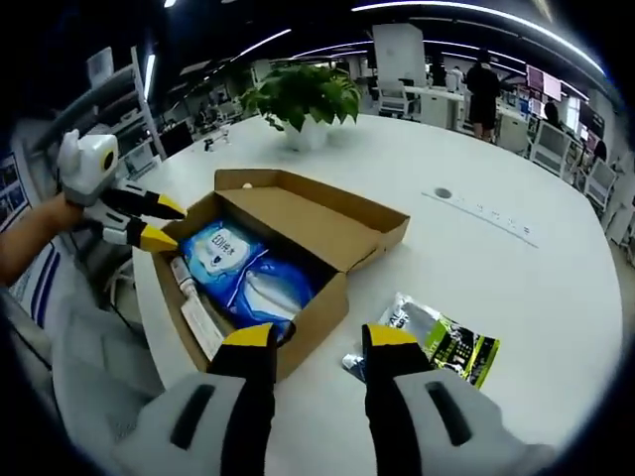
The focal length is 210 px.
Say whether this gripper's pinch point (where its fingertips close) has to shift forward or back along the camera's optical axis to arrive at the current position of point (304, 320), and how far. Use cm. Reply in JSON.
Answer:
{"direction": "forward", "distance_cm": 3.2}

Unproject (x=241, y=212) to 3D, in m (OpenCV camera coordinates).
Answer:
(-0.111, -0.032, 0.288)

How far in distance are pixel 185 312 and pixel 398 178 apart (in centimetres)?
47.8

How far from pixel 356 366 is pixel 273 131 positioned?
1.048 meters

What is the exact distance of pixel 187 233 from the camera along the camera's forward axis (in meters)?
0.326

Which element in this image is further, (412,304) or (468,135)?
(468,135)

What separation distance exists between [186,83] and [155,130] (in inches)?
201.28

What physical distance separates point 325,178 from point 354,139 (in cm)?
30.3

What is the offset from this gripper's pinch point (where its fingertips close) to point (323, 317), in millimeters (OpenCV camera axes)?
(-6, 23, 58)

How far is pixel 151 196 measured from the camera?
0.677ft

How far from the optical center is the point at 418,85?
3.685m

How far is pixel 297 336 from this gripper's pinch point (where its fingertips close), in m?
0.054

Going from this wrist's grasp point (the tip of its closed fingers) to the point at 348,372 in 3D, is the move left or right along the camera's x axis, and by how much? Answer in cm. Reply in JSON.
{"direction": "right", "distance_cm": 2.1}

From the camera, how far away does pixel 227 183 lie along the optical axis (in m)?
0.361

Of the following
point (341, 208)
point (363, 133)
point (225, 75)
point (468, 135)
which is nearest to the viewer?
point (341, 208)

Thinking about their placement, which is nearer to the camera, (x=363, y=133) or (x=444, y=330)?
(x=444, y=330)

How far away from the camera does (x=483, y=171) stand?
442 mm

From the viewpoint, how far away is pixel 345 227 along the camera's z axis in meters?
0.302

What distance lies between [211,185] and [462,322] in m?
0.695

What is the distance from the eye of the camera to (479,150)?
54.7 centimetres

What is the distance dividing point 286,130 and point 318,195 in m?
0.382

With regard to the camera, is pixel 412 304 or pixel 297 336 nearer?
pixel 297 336

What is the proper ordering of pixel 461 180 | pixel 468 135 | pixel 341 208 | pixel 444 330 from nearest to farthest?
pixel 444 330 < pixel 341 208 < pixel 461 180 < pixel 468 135

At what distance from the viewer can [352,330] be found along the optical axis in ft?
0.730

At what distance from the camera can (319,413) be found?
0.511 feet

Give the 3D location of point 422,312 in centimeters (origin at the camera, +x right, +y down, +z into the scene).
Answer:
(12.7, 9.6, 22.0)

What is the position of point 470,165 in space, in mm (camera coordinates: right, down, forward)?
(446, -203, 468)
